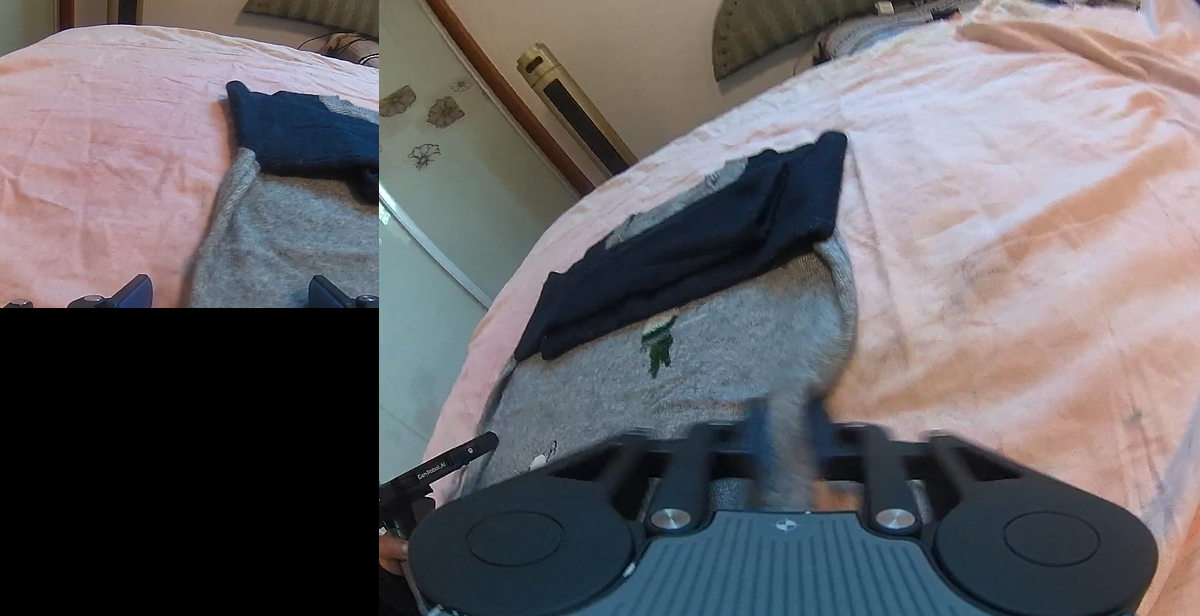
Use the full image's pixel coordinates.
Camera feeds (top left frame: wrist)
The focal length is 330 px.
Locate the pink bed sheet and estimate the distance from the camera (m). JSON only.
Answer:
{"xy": [58, 150], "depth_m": 0.245}

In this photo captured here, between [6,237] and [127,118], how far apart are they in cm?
15.6

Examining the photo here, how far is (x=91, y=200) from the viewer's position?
0.200 meters

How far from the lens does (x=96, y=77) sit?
381 millimetres

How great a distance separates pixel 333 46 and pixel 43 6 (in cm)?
115.2

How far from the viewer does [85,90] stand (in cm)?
34.7

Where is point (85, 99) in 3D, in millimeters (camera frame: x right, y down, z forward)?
(-106, -57, 326)

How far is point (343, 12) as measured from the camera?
1208 mm

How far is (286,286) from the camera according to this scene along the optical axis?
0.150m

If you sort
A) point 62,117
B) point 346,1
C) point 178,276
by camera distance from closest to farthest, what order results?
point 178,276
point 62,117
point 346,1

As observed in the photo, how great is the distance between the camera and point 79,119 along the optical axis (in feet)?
0.948

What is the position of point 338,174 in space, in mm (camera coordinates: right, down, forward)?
(115, 14, 240)

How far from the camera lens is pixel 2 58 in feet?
1.458

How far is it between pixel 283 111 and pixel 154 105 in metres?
0.128

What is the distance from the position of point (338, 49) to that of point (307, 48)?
177mm

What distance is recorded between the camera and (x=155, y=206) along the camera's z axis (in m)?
0.201

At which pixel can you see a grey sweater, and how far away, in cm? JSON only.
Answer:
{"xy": [369, 261], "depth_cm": 16.5}

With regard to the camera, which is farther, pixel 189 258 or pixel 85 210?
pixel 85 210

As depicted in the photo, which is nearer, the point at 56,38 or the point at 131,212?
the point at 131,212
